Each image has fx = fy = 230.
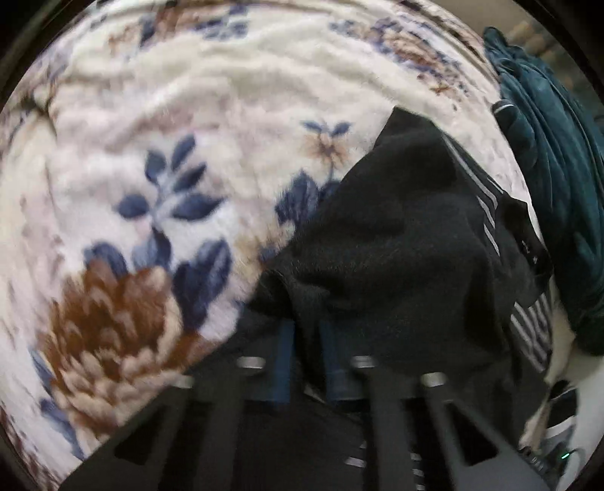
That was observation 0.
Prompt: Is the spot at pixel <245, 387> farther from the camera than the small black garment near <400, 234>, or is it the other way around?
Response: small black garment near <400, 234>

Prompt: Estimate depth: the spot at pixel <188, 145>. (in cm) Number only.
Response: 12.3

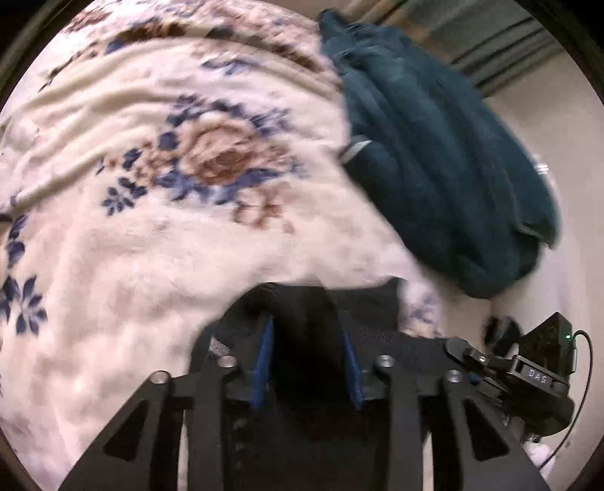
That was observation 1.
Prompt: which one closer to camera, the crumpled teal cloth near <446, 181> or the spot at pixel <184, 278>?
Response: spot at pixel <184, 278>

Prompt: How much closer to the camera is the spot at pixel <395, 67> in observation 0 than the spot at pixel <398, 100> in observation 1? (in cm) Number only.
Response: 13.3

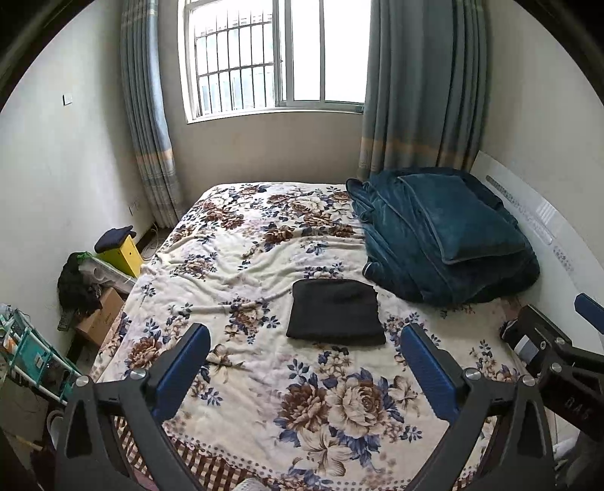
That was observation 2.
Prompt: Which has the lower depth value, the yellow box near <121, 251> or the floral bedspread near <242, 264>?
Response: floral bedspread

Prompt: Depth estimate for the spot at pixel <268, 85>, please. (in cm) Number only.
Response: 148.0

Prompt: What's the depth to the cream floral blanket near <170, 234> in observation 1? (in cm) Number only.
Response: 17.0

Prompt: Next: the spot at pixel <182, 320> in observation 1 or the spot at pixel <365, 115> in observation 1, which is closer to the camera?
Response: spot at pixel <182, 320> in observation 1

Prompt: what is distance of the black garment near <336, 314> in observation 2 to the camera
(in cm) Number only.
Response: 77.4

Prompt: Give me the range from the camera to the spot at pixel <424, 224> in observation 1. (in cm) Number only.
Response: 32.7

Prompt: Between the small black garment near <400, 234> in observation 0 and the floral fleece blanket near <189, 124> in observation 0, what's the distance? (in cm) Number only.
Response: 15.5

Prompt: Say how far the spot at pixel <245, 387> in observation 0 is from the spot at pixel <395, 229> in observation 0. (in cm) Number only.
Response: 11.4

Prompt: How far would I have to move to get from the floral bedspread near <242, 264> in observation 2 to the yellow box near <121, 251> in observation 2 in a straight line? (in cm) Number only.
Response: 113.3

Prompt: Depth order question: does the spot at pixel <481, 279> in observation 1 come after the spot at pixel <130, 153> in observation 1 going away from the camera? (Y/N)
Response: Y

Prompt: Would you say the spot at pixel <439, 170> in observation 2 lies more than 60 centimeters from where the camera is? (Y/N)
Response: Y

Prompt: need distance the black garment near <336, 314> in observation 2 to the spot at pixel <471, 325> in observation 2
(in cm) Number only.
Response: 57.4

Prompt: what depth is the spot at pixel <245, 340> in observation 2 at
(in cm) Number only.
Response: 71.3

